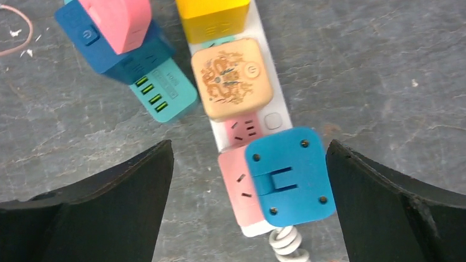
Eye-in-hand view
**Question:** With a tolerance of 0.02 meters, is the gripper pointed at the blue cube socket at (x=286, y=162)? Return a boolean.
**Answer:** False

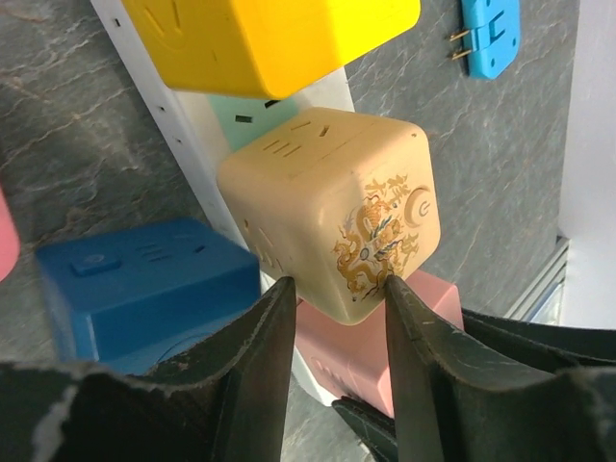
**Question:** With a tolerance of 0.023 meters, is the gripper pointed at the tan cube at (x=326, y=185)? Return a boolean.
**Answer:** False

